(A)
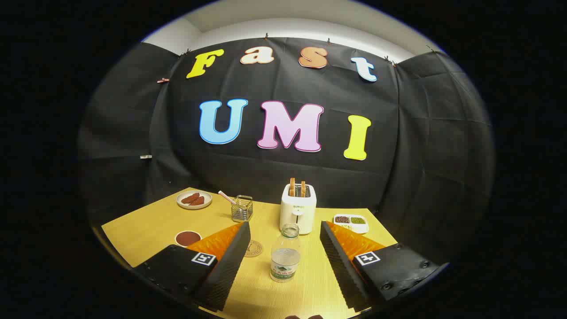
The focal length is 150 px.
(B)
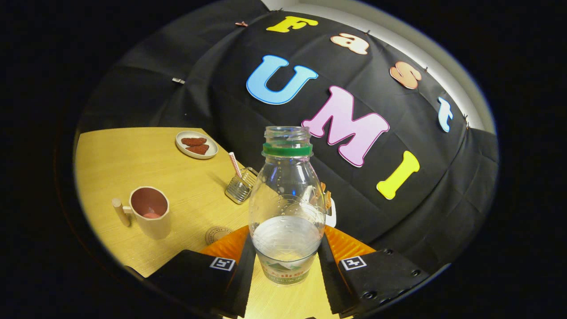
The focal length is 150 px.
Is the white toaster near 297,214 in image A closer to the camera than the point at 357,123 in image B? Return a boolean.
True
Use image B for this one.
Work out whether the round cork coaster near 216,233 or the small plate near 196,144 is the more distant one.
The small plate
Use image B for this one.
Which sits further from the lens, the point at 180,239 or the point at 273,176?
The point at 180,239
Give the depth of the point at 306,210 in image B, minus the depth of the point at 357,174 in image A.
-0.715 metres
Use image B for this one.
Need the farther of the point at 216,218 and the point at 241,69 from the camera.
The point at 241,69
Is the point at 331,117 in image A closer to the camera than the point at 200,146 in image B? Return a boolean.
False
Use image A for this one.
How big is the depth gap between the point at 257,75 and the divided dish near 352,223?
0.186 metres
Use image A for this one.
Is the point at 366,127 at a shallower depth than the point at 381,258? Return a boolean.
False
